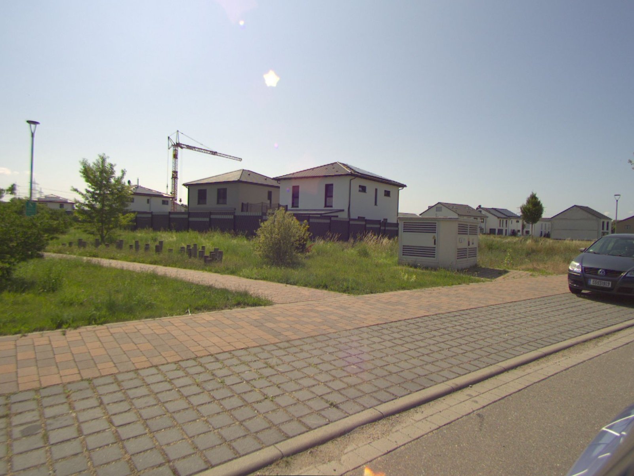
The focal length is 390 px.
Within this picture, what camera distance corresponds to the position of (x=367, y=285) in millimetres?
8885

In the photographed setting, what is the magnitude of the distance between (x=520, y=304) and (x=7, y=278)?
9682 mm

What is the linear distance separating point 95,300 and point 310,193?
34.3m

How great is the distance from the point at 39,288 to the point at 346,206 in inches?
1239

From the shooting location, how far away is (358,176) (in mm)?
38326

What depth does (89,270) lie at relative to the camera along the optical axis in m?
9.05

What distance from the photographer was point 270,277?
392 inches

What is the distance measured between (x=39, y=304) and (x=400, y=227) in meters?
11.0

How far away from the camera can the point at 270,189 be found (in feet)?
161

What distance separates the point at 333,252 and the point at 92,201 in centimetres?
1561

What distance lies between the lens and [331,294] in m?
8.11

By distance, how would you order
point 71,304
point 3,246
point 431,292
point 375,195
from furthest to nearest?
point 375,195, point 431,292, point 3,246, point 71,304

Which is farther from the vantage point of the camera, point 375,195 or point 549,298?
point 375,195

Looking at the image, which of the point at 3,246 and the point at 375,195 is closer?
the point at 3,246

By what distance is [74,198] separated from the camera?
21687 millimetres

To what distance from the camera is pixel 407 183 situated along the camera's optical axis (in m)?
45.4

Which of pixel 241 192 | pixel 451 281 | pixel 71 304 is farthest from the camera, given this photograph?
pixel 241 192

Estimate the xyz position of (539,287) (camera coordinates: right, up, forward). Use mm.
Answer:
(5498, -1185, 10038)

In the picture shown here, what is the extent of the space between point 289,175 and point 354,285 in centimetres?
3321

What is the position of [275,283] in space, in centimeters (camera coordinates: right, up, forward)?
(-98, -103, 929)

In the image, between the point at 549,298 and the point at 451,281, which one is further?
the point at 451,281

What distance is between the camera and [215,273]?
10594 mm

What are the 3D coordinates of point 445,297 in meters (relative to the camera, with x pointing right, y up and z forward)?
(2.62, -1.16, 8.17)
